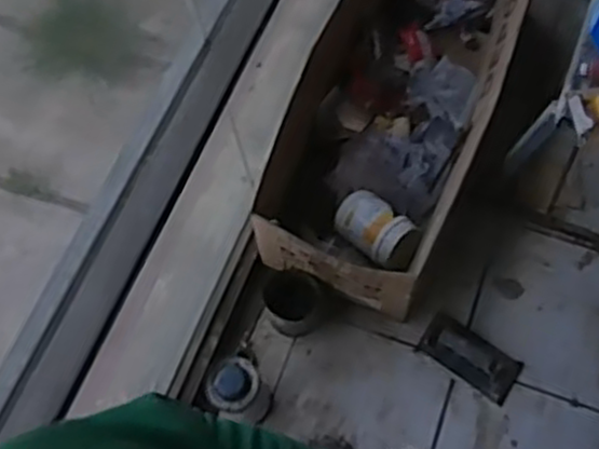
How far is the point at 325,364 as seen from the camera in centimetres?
150.7

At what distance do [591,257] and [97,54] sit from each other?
1.569 meters

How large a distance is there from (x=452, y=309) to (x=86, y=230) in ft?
2.553

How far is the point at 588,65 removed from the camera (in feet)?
3.764

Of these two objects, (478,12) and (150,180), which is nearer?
(150,180)

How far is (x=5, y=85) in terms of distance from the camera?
7.750 ft

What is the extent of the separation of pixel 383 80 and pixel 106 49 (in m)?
1.097

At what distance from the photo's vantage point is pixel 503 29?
149.5 cm

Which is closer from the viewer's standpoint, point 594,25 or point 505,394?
point 594,25

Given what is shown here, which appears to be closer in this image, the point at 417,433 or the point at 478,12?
the point at 417,433

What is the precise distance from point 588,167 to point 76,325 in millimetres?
1069

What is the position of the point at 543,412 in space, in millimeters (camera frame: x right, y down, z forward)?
(447, 339, 1440)

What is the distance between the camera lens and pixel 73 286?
0.941m

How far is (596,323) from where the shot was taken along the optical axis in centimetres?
148.3

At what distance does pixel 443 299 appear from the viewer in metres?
1.499

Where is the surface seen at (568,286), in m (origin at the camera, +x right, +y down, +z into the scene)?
(0.527, 0.120, 1.511)

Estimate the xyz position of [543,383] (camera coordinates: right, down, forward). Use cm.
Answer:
(45.7, 29.3, 146.6)

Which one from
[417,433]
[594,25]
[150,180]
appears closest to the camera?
[150,180]

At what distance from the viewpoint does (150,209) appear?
980 millimetres

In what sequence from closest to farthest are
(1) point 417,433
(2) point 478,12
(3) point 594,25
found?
(3) point 594,25 < (1) point 417,433 < (2) point 478,12

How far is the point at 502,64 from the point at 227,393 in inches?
29.86

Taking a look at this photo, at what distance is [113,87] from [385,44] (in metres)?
1.054

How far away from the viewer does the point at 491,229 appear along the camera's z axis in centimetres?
151.8
